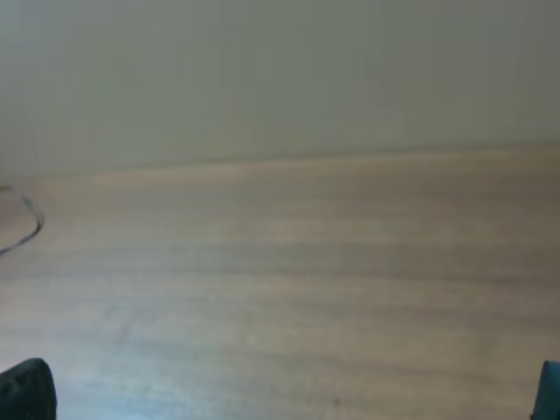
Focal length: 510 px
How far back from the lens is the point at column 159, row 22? approx. 25.7 in
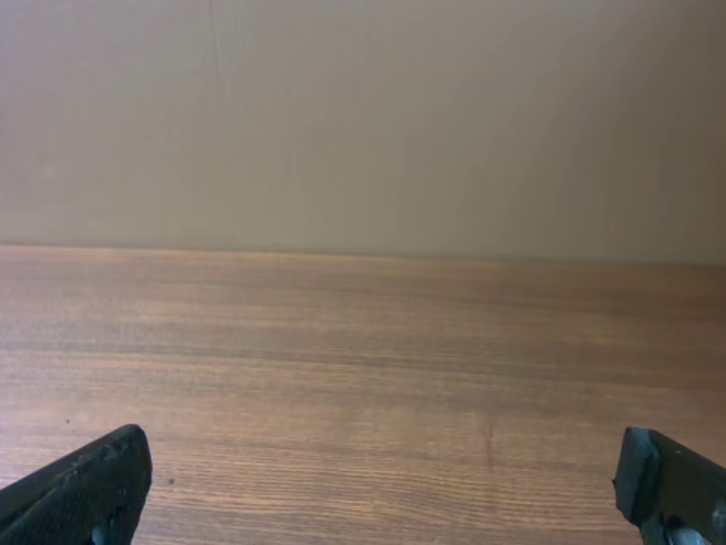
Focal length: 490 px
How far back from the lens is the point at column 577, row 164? approx. 22.3 in
